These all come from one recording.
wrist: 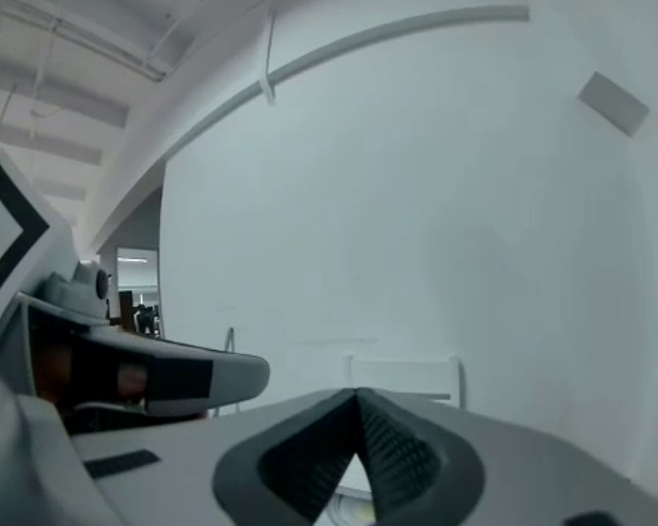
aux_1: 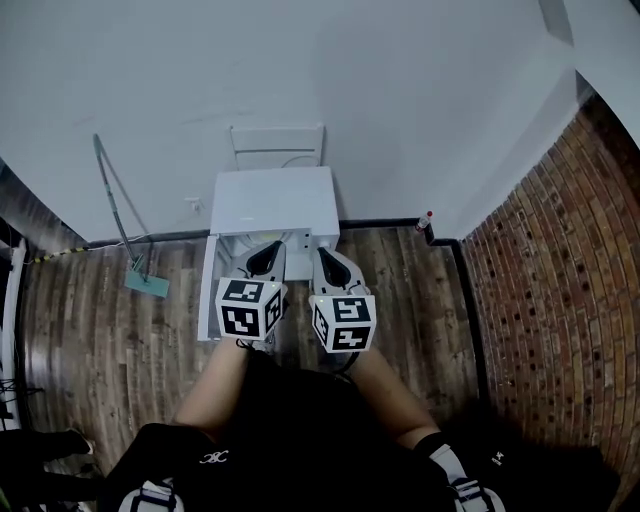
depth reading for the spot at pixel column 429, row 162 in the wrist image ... 60 centimeters.
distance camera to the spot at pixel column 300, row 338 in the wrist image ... 76 centimeters.
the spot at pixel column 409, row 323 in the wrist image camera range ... 60 centimeters.
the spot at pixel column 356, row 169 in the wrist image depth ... 71 centimeters.
